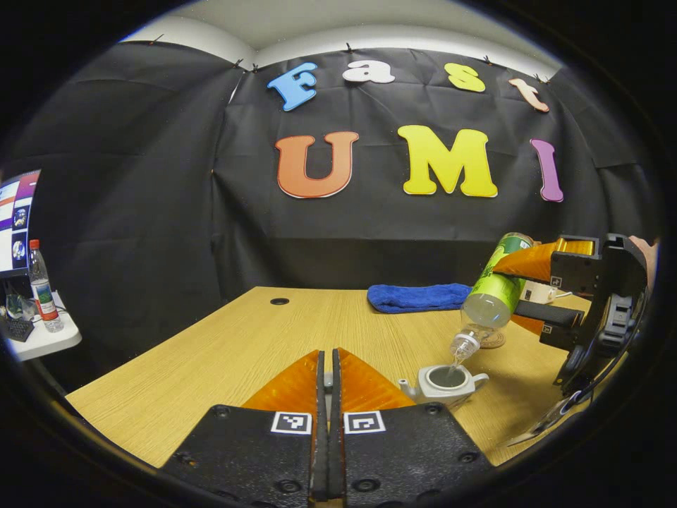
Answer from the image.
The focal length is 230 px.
Pick the farther one: the spot at (302, 329) or the spot at (347, 165).
the spot at (347, 165)
Now determine: the spot at (443, 310) or the spot at (454, 156), which is farther from the camera?
the spot at (454, 156)
ok so the spot at (407, 264) and the spot at (375, 293), which one is further away from the camera in this shot
the spot at (407, 264)
Estimate depth: the spot at (485, 230).
62.3 cm
